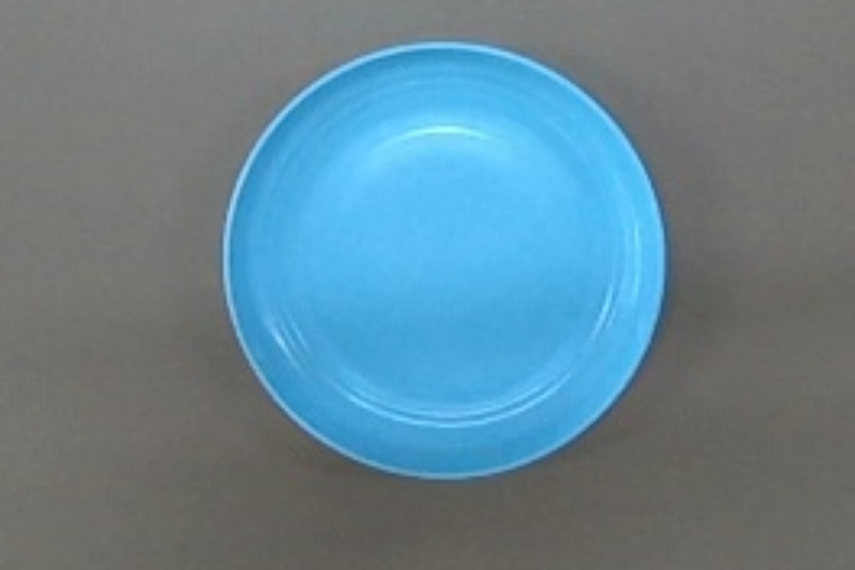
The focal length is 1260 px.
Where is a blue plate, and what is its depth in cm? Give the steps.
Location: (445, 267)
Edges: (221, 260), (665, 260)
Apparent size = 665 - 221 = 444 px
Physical size ~ 19.9 cm
Distance from the camera = focal length * physical size / apparent size = 1260 * 19.9 / 444 = 56.5 cm
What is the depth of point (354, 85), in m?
0.565
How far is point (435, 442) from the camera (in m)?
0.578
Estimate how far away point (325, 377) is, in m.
0.580
